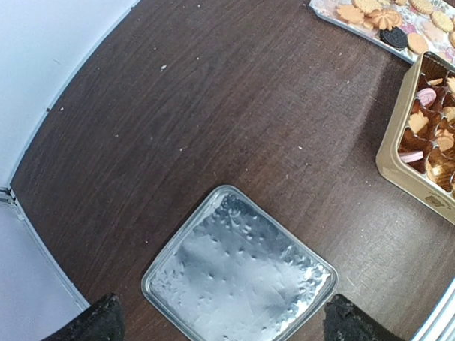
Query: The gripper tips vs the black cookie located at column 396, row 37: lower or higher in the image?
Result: The gripper tips are lower in the image.
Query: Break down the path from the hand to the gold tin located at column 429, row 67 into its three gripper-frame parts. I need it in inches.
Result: That's 10.9 inches right, 5.0 inches up and 8.7 inches forward.
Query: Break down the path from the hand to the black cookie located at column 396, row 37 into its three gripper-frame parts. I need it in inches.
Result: That's 10.1 inches right, 6.7 inches up and 11.0 inches forward.
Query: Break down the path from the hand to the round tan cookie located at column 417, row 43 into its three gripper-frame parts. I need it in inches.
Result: That's 11.9 inches right, 6.7 inches up and 10.9 inches forward.
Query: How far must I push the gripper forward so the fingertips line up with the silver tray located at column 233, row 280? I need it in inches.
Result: I'd say 5.9 inches.
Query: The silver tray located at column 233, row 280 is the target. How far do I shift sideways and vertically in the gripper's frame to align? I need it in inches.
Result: The alignment correction needed for the silver tray located at column 233, row 280 in the end effector's frame is 0.5 inches right and 5.5 inches down.
